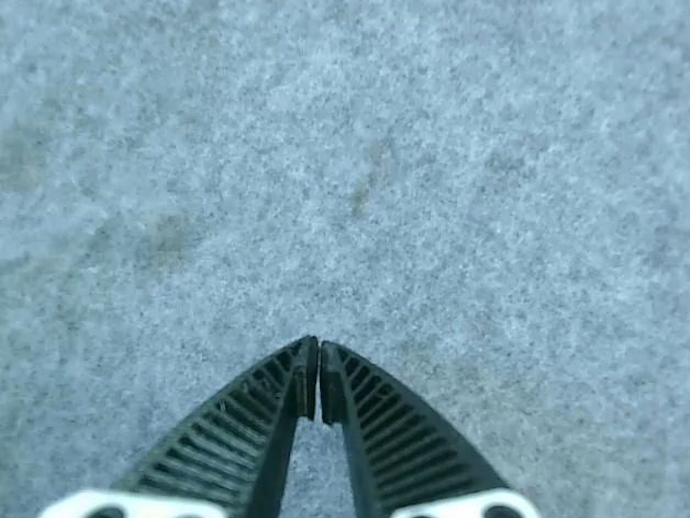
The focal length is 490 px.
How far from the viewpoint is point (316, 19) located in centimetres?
15.5

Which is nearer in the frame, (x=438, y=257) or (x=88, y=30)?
(x=438, y=257)

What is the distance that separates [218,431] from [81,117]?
0.377 ft

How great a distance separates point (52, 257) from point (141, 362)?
42mm

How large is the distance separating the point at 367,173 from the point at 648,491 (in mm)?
112

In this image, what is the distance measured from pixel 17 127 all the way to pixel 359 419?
5.57 inches

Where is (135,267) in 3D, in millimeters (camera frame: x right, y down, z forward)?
(-61, 3, 147)

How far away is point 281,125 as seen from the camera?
15.0cm

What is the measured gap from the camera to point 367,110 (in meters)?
0.148

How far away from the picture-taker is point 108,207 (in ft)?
0.494

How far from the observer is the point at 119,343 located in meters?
0.144

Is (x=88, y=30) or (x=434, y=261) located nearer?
(x=434, y=261)

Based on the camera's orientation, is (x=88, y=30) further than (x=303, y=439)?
Yes

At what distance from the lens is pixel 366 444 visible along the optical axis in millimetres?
90

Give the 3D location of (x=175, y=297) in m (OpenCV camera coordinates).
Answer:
(-0.049, 0.011, 0.144)

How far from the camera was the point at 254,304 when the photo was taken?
14.2 cm

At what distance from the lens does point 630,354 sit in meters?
0.131

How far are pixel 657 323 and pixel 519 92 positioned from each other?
75 mm

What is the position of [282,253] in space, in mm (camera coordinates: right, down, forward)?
(-18, -2, 144)

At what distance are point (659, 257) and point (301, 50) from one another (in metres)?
0.120

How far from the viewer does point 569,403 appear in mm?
130
